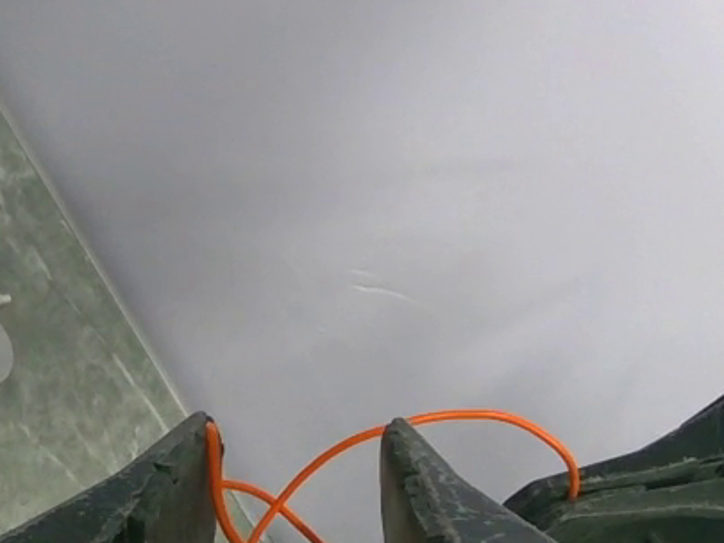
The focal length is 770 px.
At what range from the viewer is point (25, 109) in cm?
72.5

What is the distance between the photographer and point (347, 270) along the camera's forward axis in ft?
2.225

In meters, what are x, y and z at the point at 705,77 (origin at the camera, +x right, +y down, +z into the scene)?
(0.249, -0.140, 0.583)

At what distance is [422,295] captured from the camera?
0.665 meters

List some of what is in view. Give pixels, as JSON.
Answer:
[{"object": "orange cable", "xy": [485, 415]}]

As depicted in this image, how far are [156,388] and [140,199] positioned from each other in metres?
0.177

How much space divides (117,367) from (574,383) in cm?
38.3

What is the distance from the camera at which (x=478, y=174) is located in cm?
63.5

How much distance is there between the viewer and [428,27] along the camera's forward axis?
62.5 centimetres

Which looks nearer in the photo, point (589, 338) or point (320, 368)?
point (589, 338)

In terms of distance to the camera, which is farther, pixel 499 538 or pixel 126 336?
pixel 126 336

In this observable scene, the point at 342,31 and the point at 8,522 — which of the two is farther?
the point at 342,31

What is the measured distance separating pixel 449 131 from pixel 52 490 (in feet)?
1.327

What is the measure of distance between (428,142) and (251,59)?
166 mm

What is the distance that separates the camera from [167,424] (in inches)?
25.74

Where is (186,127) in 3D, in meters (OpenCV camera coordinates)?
(-0.156, -0.126, 0.689)

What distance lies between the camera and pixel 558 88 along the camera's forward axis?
0.609m

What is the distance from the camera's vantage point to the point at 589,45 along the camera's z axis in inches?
23.57
